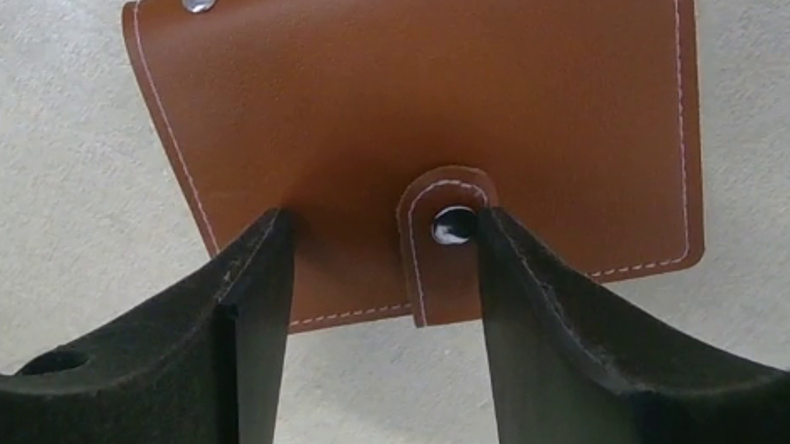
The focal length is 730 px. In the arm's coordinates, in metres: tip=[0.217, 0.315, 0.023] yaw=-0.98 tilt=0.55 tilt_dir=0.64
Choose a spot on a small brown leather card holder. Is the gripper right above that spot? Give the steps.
Small brown leather card holder: at (400, 79)
Going straight down, the gripper lands at: (384, 215)
Offset right in the image ≈ 0.004 m
Offset up in the image ≈ 0.029 m
Image right, in the arm's axes = (cos(yaw), sin(yaw)) = (cos(-0.98), sin(-0.98)) = (0.557, -0.830)
Image up, in the arm's axes = (-sin(yaw), cos(yaw)) = (0.830, 0.557)
Move = offset right × image right + offset up × image up = 0.004 × (0.557, -0.830) + 0.029 × (0.830, 0.557) = (0.026, 0.013) m
Target = tip + move = (0.217, 0.315) + (0.026, 0.013) = (0.243, 0.328) m
Distance to move = √(0.026² + 0.013²) = 0.029 m
Lined up (within 0.02 m)? 0.029 ≥ 0.02, so no
